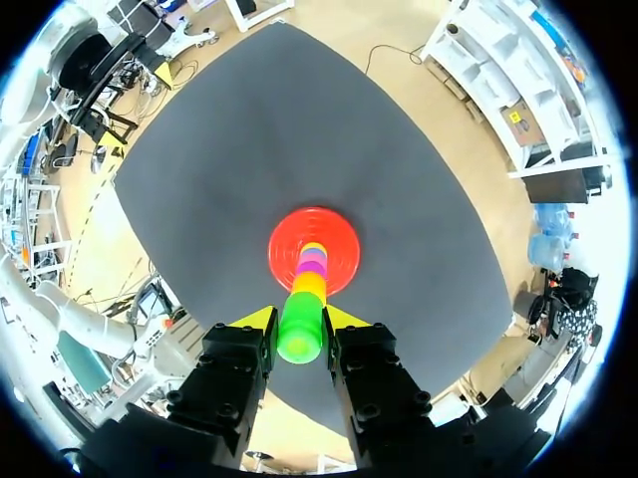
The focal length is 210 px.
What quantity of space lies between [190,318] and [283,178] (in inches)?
22.06

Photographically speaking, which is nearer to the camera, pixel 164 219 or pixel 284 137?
pixel 284 137

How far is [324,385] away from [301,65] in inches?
30.61

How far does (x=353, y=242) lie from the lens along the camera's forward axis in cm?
37.3

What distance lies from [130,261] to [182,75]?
165.2 centimetres

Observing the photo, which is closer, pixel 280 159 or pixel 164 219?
pixel 280 159

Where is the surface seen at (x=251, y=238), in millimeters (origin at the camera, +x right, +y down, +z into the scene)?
(-108, 12, 407)

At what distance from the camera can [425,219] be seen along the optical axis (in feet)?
1.258

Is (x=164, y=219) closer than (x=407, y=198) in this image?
No

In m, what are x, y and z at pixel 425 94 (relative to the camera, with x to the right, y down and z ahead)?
(0.780, -0.911, 1.002)

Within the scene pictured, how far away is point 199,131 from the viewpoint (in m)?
0.393

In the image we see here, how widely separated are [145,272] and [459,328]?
1922 mm

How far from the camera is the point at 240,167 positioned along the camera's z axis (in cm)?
39.6

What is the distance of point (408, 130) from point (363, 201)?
0.617 feet

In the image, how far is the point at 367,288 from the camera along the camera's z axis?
1.320ft

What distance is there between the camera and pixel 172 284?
42.9cm

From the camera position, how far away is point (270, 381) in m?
0.441

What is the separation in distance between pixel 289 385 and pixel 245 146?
1.902 feet

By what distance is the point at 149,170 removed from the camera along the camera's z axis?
0.408 meters

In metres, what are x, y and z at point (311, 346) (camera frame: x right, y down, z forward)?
(0.002, 0.053, 0.088)

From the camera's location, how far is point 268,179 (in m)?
0.395
